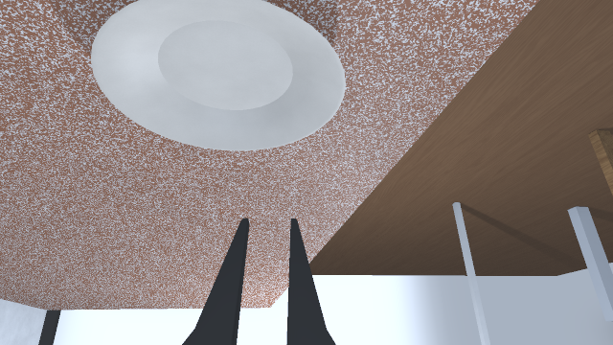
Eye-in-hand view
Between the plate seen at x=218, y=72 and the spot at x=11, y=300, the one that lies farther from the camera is the spot at x=11, y=300.
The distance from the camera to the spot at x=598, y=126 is 169.8 centimetres.
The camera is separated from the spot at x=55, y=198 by 48.7 centimetres.
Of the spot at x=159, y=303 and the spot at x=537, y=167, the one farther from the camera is the spot at x=537, y=167.
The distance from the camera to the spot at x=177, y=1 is 19.9 centimetres.
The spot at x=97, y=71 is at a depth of 24.1 centimetres.
